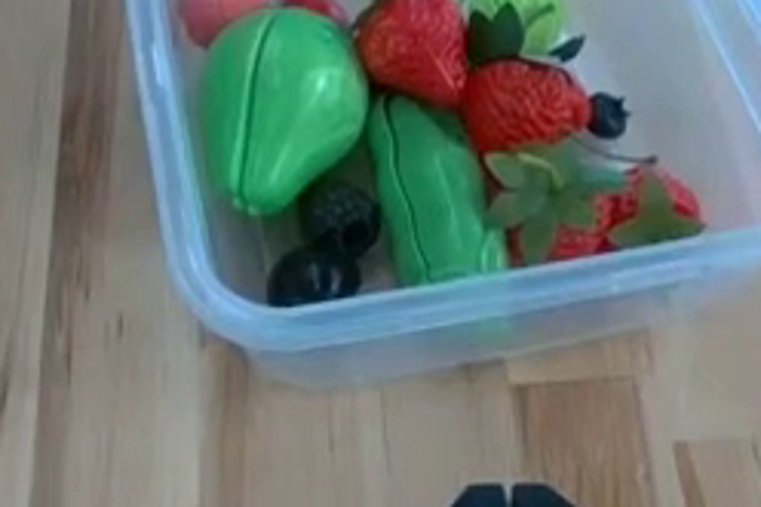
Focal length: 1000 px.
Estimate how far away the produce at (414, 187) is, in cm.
29.8
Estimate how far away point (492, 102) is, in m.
0.307
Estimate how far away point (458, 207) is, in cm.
28.6
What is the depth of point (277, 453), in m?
0.275
